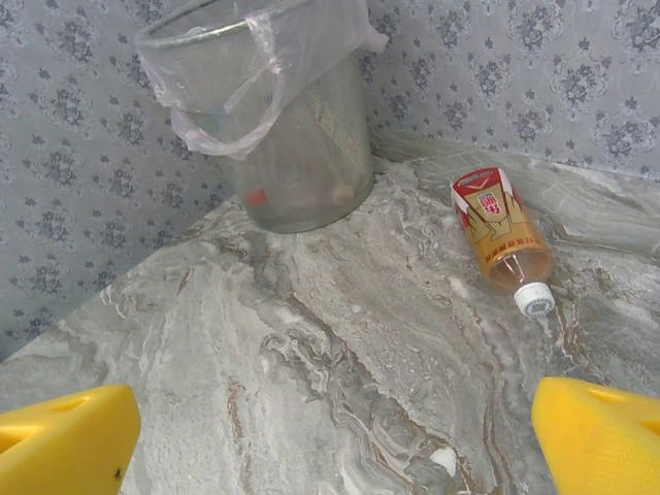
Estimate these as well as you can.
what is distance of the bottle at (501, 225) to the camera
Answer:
40 centimeters
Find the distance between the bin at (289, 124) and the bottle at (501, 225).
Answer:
25 centimeters
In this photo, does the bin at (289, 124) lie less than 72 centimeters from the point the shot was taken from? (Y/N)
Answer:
Y
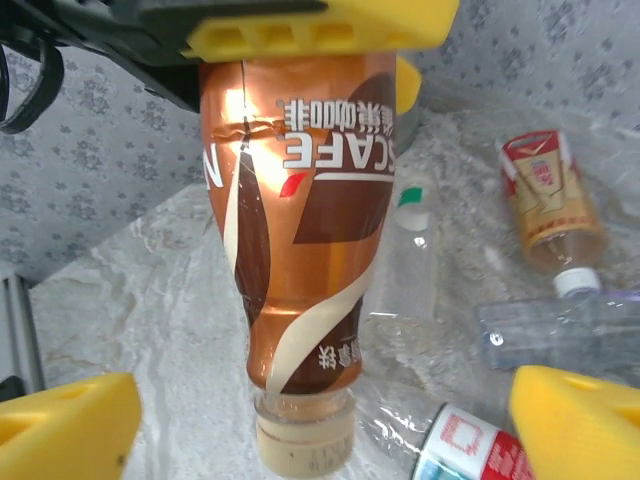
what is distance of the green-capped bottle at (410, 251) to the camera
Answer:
43 centimeters
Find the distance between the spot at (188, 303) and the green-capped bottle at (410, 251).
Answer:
27 centimeters
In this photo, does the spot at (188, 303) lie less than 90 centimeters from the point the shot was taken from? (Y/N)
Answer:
Y
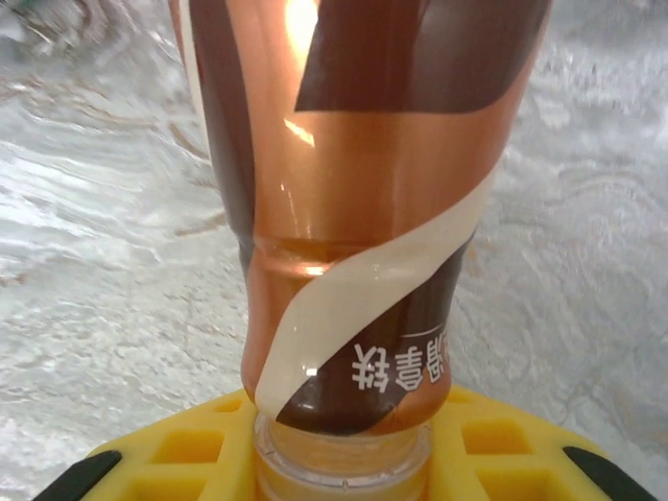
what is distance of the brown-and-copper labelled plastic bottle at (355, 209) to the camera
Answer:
6 centimeters
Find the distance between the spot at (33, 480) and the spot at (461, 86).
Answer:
18 centimeters
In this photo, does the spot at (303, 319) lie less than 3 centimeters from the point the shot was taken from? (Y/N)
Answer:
N
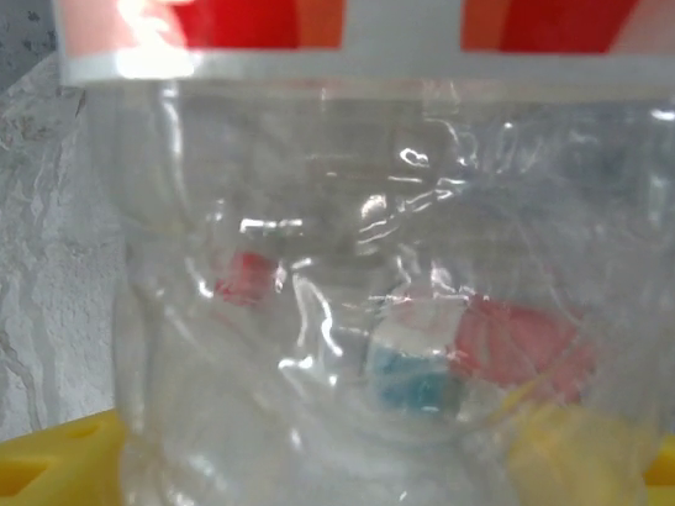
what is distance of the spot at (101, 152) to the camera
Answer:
41 centimeters
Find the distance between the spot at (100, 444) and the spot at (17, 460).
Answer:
1 centimeter
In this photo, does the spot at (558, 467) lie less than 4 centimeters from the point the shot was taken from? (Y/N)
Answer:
N
